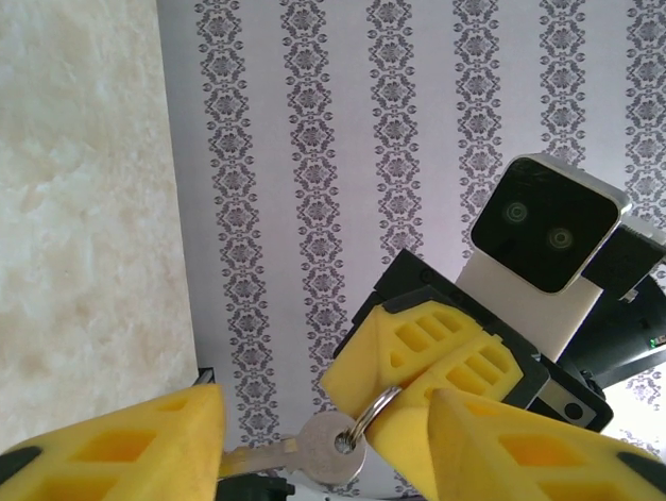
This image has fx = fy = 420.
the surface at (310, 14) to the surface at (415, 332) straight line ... 66 cm.
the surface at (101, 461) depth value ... 6 cm.
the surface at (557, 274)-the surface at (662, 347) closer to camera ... The surface at (557, 274).
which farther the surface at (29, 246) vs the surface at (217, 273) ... The surface at (217, 273).
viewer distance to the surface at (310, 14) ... 65 cm.
